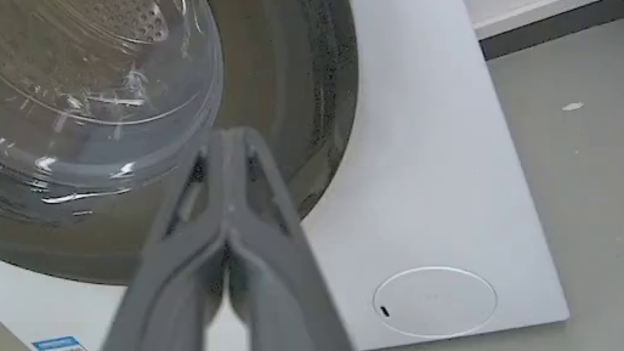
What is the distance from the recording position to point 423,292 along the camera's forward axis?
0.610 meters

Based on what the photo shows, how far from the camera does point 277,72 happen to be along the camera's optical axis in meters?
0.410

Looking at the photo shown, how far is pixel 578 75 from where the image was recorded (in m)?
0.909

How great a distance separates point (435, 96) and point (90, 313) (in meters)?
0.464

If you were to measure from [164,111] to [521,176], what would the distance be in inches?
11.95

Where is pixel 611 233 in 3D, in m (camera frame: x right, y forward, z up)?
(0.321, 0.710, -0.060)

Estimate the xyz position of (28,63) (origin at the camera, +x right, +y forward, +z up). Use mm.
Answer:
(-260, 513, 102)

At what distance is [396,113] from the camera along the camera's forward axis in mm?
468

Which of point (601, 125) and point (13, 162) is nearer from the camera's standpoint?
point (13, 162)

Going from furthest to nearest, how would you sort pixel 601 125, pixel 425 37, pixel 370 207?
pixel 601 125, pixel 370 207, pixel 425 37

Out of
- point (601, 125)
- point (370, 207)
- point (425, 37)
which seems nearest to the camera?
point (425, 37)

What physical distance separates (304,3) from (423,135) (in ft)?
0.537

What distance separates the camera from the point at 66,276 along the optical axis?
0.582 meters

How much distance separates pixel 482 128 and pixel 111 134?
13.00 inches

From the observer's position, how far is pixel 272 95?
1.393ft

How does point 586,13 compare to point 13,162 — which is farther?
point 586,13

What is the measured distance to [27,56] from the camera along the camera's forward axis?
0.507 m

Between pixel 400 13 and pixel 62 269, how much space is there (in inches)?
15.81

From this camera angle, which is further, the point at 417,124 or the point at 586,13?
the point at 586,13

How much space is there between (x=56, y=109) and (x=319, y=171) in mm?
273

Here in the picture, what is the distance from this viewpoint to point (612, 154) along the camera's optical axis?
0.786 meters

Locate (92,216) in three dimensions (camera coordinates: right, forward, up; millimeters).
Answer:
(-206, 547, -40)

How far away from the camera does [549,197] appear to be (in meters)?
0.776
